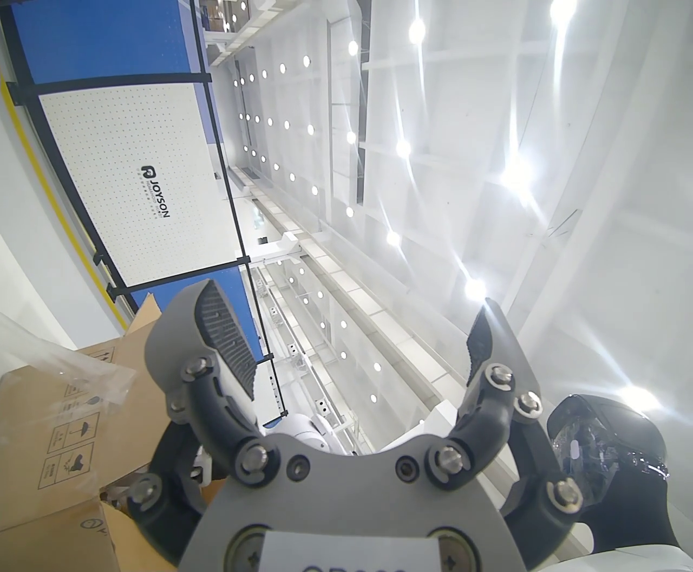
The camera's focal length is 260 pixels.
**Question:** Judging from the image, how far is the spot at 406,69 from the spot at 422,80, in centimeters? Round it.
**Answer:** ~62 cm.

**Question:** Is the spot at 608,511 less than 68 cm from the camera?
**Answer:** Yes.

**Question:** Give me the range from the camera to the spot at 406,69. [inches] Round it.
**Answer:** ~242 in.

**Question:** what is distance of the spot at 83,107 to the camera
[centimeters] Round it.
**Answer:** ~151 cm.

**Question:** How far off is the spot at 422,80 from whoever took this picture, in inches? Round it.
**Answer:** ~233 in.

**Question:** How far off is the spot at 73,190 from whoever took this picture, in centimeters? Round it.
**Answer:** ~170 cm.

